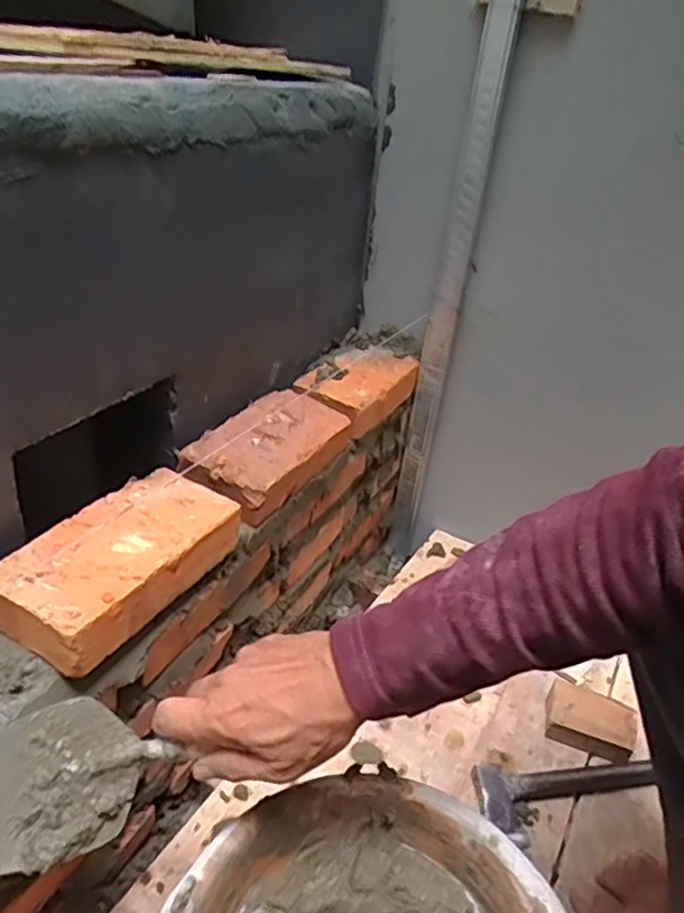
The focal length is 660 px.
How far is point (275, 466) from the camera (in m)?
0.66
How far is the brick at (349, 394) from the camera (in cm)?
83.2
